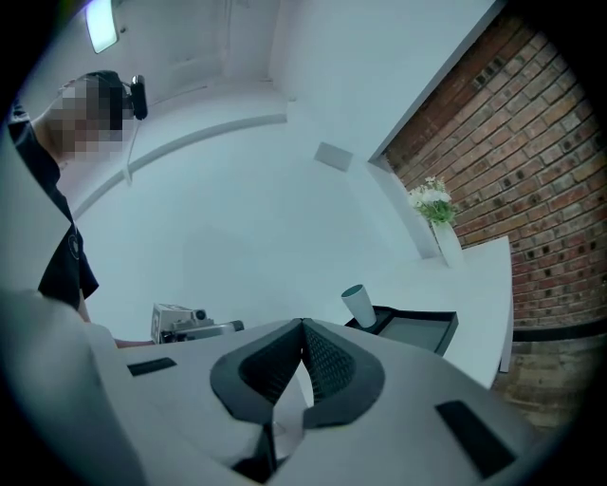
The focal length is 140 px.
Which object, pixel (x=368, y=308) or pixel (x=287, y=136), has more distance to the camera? Pixel (x=287, y=136)
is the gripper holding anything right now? no, nothing
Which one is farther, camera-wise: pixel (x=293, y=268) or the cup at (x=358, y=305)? Pixel (x=293, y=268)
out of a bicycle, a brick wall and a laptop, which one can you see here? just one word wall
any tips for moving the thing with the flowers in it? grip it gently around the body and keep it upright so it doesn't tip over.
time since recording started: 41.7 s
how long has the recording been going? it's been going for 41.7 seconds.
